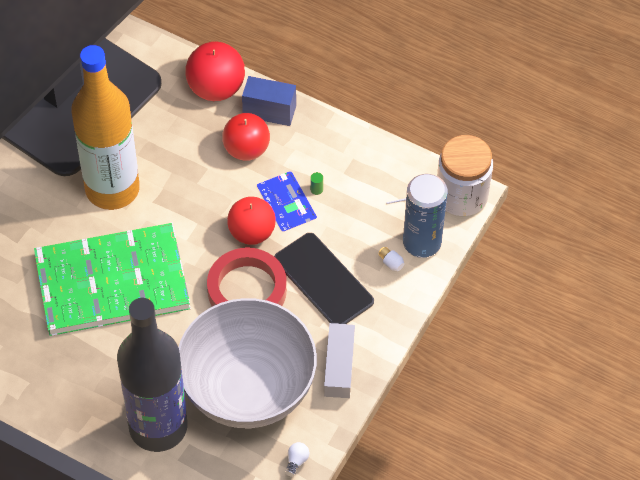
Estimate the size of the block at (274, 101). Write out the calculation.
Real span: about 7.5 cm
Edge pixels: (242, 95), (295, 106)
Span in the image = sqrt((295 - 242)^2 + (106 - 95)^2) = 54 px
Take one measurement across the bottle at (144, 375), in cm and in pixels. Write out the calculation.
Real span: about 7.3 cm
Edge pixels: (120, 379), (181, 370)
Span in the image = sqrt((181 - 120)^2 + (379 - 370)^2) = 62 px
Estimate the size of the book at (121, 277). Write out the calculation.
Real span: about 18.9 cm
Edge pixels: (42, 292), (181, 266)
Span in the image = sqrt((181 - 42)^2 + (292 - 266)^2) = 141 px
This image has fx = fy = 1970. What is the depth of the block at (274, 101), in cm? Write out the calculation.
Depth = focal length * real span / span in the image = 1970 * 7.5 / 54 = 273.6 cm
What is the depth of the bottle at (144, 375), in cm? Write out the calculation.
Depth = focal length * real span / span in the image = 1970 * 7.3 / 62 = 232.0 cm
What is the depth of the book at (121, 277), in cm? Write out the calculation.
Depth = focal length * real span / span in the image = 1970 * 18.9 / 141 = 264.1 cm
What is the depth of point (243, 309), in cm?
255.8
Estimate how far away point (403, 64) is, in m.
3.753
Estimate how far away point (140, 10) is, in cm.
381.8
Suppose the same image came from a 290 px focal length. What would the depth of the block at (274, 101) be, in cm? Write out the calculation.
Depth = focal length * real span / span in the image = 290 * 7.5 / 54 = 40.3 cm
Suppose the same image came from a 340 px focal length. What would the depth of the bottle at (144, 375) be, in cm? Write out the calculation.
Depth = focal length * real span / span in the image = 340 * 7.3 / 62 = 40.0 cm
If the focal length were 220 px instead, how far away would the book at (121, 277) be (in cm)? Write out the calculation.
Depth = focal length * real span / span in the image = 220 * 18.9 / 141 = 29.5 cm
